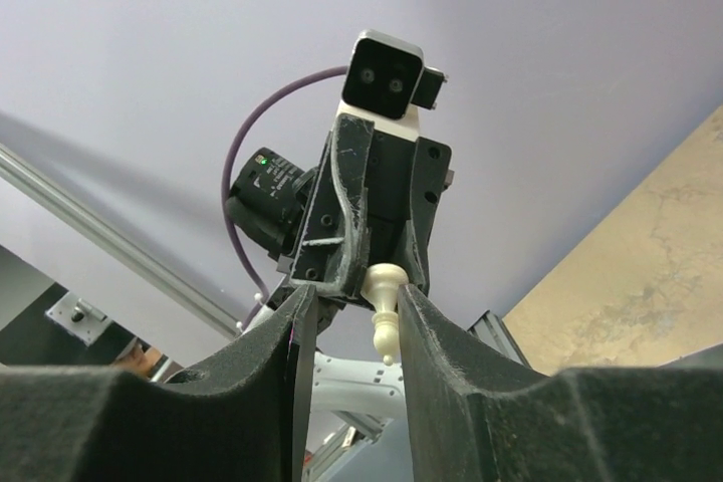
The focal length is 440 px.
To center the gripper on the white pawn @ 384,275, go left or right?
A: right
B: left
A: right
